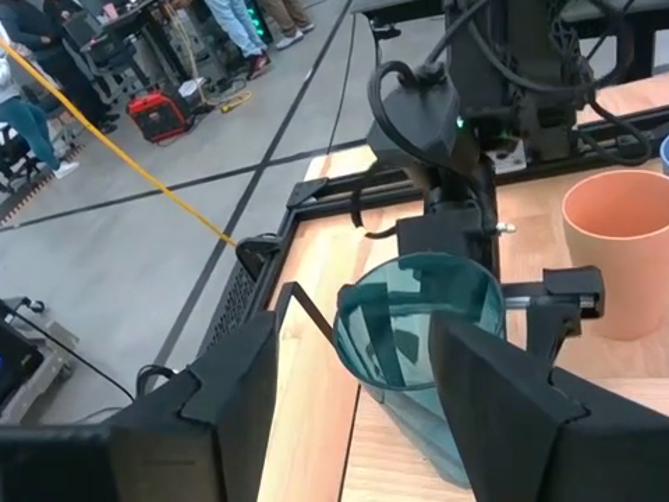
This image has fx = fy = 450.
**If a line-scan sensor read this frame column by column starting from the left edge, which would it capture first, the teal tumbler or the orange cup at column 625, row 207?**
the teal tumbler

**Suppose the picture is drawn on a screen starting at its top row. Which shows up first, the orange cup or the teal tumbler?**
the orange cup

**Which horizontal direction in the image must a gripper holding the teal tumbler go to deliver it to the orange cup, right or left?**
right

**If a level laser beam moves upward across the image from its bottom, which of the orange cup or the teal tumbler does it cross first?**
the teal tumbler

